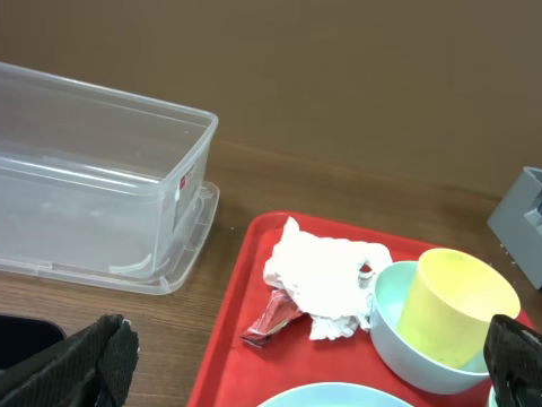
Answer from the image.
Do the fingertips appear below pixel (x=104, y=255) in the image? Yes.
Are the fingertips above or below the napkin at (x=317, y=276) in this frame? Below.
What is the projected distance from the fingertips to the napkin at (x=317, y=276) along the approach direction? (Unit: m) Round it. 0.19 m.
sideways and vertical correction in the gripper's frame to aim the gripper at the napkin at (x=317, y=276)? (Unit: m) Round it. Right 0.01 m and down 0.13 m.
